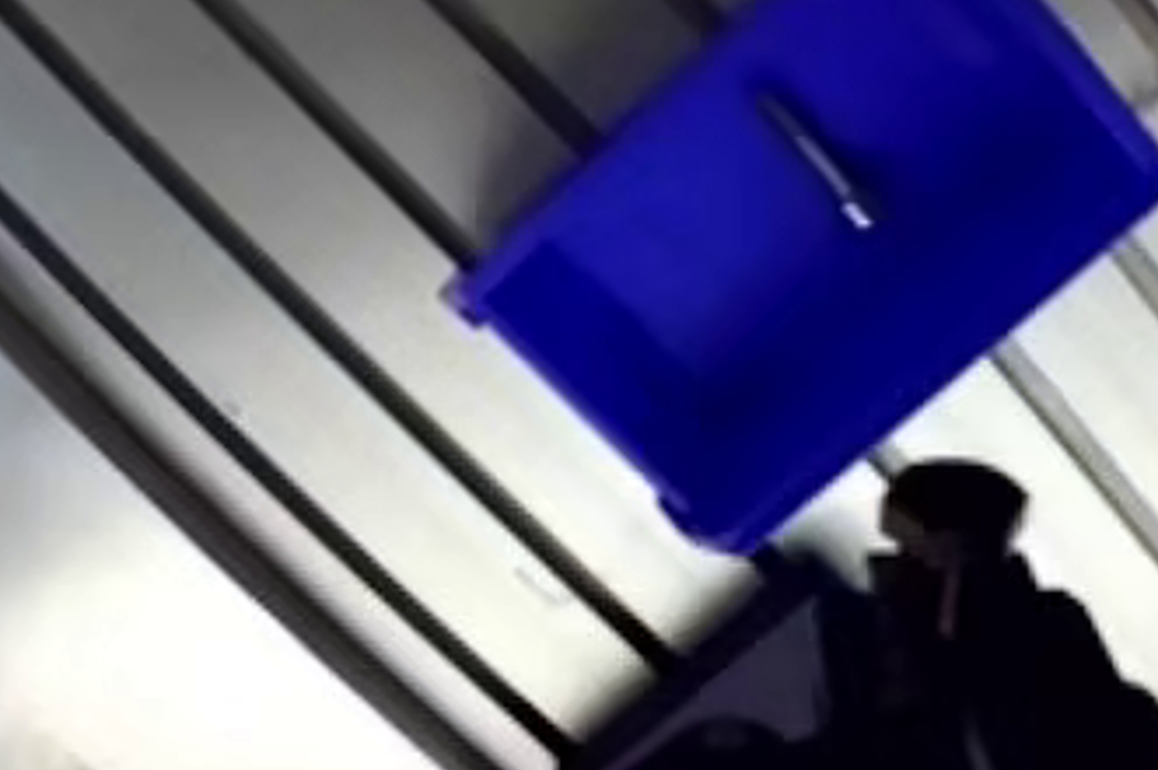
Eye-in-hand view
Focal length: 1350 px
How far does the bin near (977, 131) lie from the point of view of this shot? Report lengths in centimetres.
Around 37.8 centimetres.
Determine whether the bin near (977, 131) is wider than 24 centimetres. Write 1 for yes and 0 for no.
0
